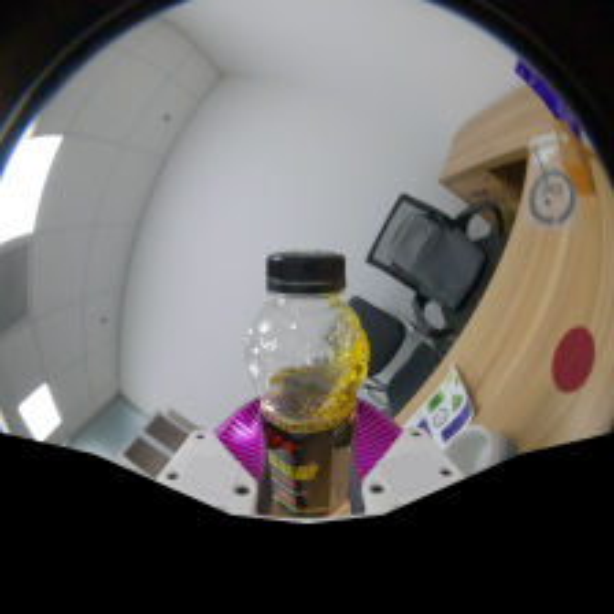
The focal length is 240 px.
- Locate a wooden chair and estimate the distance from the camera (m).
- This photo doesn't show any wooden chair.
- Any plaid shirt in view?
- no
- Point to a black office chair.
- <418, 253>
